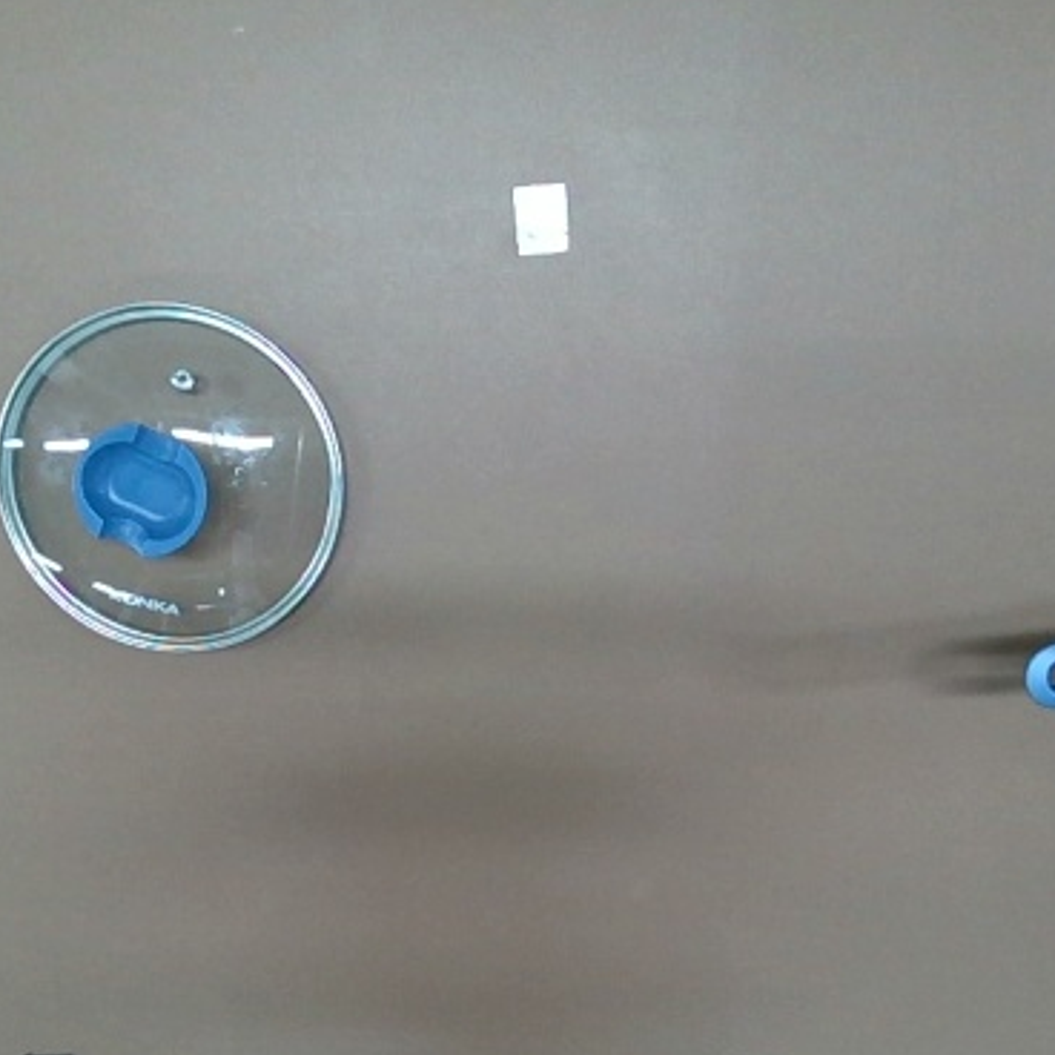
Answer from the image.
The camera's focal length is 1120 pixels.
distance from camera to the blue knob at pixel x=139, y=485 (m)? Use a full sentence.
The blue knob at pixel x=139, y=485 has a depth from the camera of 0.507 m.
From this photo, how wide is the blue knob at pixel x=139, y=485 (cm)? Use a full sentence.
In reality, the blue knob at pixel x=139, y=485 is 6.1 cm wide.
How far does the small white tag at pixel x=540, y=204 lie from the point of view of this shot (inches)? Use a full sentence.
Relative to the camera, the small white tag at pixel x=540, y=204 sits at a depth of 20.3 in.
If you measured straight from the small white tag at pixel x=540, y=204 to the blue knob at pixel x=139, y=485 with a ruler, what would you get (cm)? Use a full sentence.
The real-world distance between the small white tag at pixel x=540, y=204 and the blue knob at pixel x=139, y=485 is approximately 22.7 cm.
